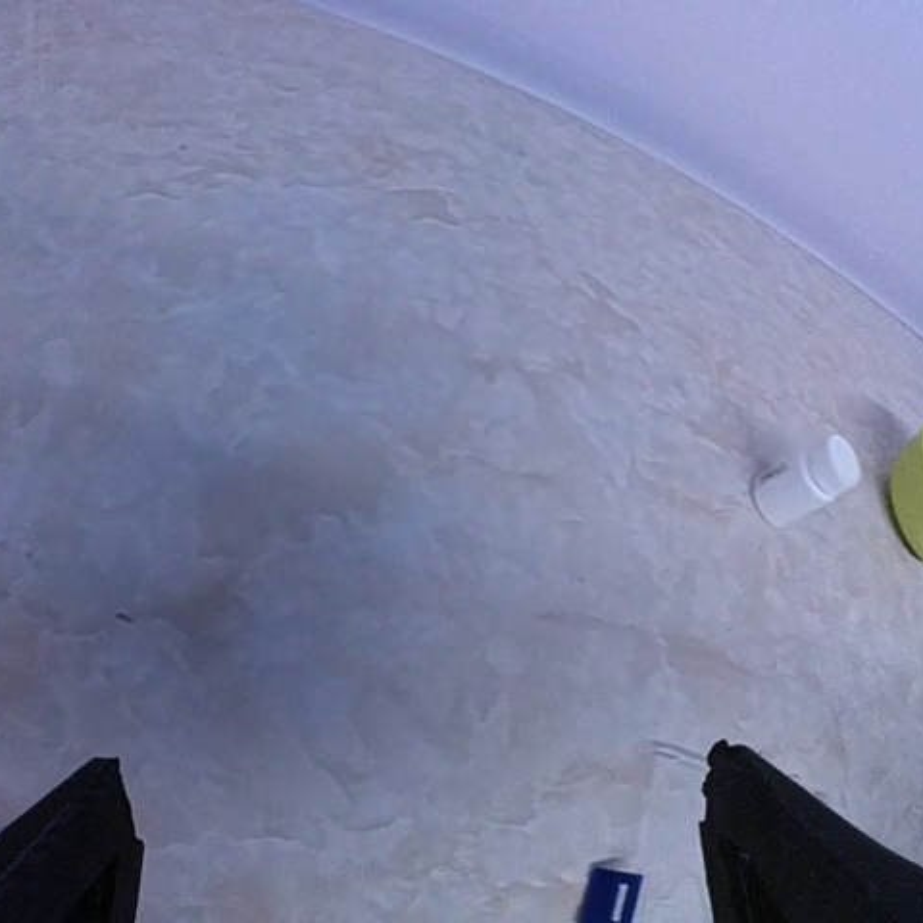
Input: If the image were mistakenly rotated a full 360 degrees, which side of centre would the white bottle @ (795,489) land on, right or left?
Output: Right.
Input: A crop window starts centred on the image; to bring it closer to the white bottle @ (795,489), should it slide right or left?
Output: Right.
